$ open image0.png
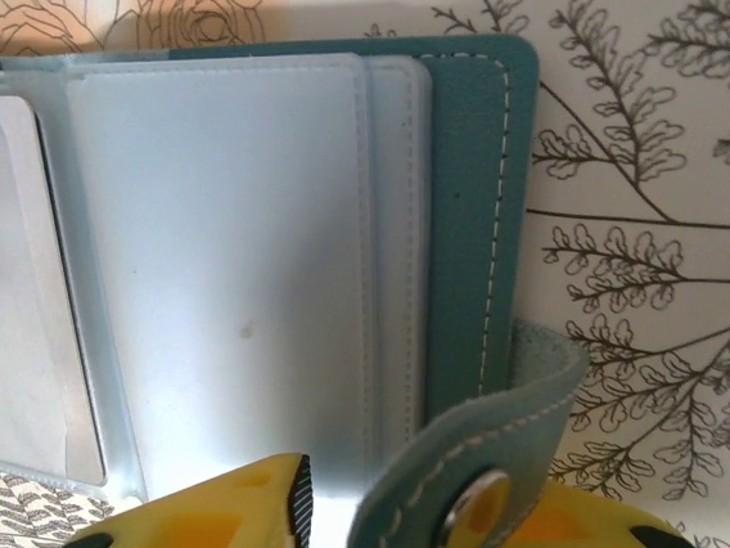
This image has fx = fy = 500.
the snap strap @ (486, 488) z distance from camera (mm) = 57
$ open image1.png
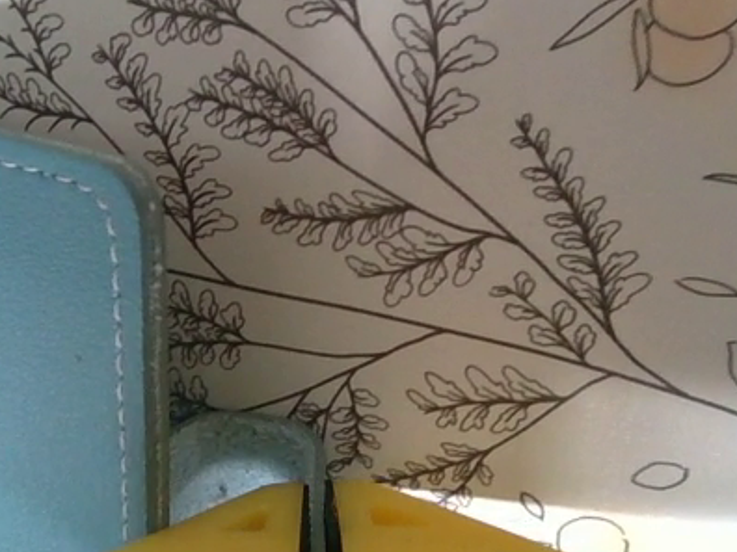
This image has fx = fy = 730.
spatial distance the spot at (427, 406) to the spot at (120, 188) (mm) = 47
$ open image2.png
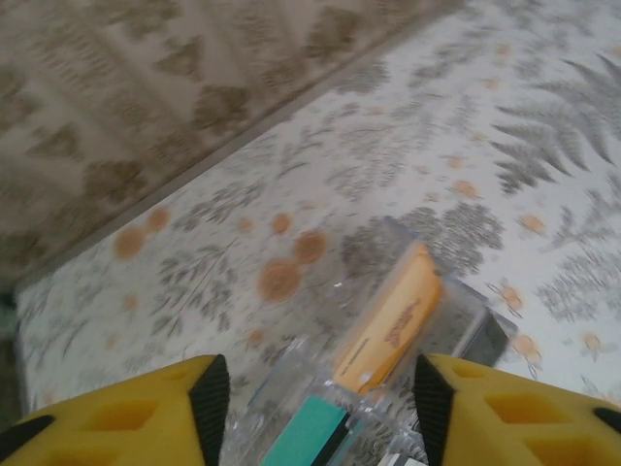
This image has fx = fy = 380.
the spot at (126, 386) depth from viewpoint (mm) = 74
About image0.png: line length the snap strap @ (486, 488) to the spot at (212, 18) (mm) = 82
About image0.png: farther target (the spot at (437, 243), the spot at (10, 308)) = spot at (10, 308)
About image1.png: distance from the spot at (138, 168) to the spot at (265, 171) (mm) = 15
